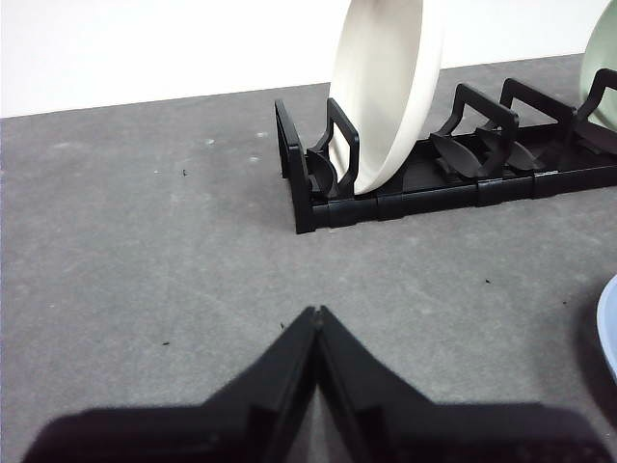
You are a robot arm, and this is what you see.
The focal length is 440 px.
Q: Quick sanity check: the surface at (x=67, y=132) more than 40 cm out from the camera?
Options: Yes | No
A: Yes
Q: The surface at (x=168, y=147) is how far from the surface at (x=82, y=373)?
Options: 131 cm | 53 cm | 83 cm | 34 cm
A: 34 cm
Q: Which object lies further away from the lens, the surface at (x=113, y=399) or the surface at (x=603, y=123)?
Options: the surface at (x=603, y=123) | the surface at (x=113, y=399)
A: the surface at (x=603, y=123)
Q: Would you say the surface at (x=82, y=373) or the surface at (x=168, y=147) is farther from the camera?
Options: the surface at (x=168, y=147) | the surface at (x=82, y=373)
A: the surface at (x=168, y=147)
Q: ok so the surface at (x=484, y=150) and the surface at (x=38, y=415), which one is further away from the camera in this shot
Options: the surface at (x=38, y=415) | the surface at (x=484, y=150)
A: the surface at (x=484, y=150)
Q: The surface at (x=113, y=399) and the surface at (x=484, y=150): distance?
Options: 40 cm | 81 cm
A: 40 cm
